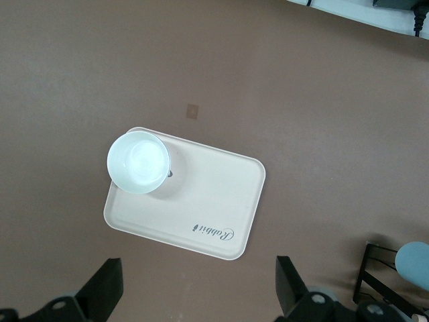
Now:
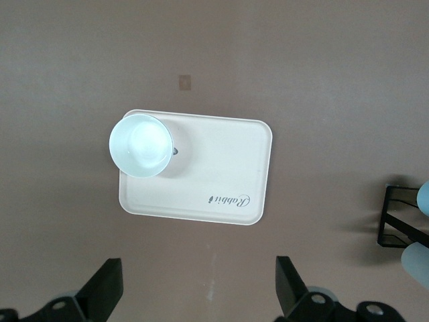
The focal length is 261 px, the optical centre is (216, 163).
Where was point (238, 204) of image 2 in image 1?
[221, 237]
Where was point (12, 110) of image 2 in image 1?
[20, 105]
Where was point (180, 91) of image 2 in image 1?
[186, 118]
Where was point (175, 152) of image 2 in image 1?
[170, 175]
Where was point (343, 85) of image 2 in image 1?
[337, 141]
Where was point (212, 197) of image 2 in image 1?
[197, 225]
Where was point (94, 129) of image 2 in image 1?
[95, 138]
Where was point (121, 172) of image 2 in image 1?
[113, 184]
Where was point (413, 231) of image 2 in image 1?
[390, 293]
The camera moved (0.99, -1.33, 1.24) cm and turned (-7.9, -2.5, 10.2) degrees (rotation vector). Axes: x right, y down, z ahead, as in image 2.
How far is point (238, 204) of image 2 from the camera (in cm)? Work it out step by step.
In image 1: (221, 237)
Lens distortion: small
Without the rotation = (221, 237) rotated by (7.9, 2.5, -10.2) degrees = (242, 197)
Disparity in y = 197 − 204 = -7 px, too small to triangulate
Depth by eye ≈ 55.2 cm
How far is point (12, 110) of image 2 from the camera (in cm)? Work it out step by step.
In image 1: (20, 105)
Lens distortion: small
Without the rotation = (20, 105) rotated by (7.9, 2.5, -10.2) degrees = (21, 104)
Disparity in x = 21 − 12 = 9 px, too small to triangulate
Depth by eye ≈ 53.7 cm
